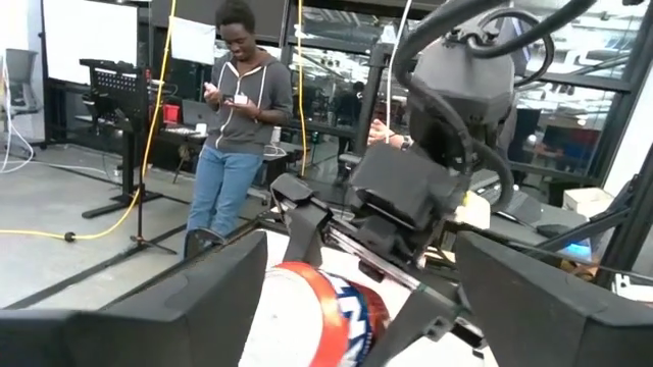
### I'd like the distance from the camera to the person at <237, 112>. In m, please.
about 1.74 m

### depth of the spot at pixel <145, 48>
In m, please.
about 3.20 m

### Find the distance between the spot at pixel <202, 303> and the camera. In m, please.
about 0.06 m

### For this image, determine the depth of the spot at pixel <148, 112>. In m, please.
about 2.16 m

